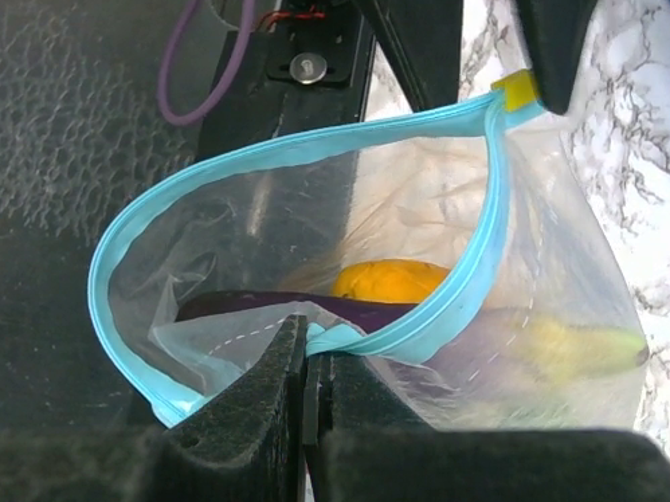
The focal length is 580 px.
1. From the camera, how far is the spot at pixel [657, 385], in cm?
35.9 cm
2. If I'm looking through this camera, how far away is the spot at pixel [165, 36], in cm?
50.5 cm
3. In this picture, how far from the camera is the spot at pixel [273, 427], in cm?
7.8 cm
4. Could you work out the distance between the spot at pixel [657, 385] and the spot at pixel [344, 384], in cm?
33.7 cm
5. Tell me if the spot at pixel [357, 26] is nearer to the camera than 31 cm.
Nope
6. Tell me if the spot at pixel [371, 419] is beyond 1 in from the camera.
Yep
